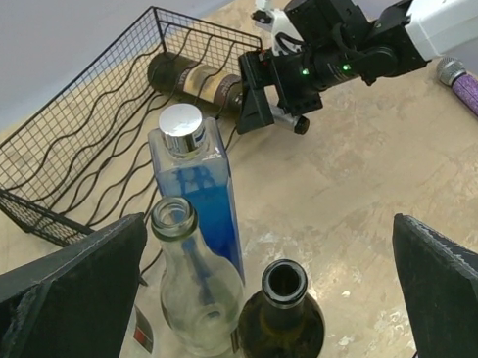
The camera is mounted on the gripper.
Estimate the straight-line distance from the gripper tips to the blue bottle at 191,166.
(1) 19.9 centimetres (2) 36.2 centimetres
1
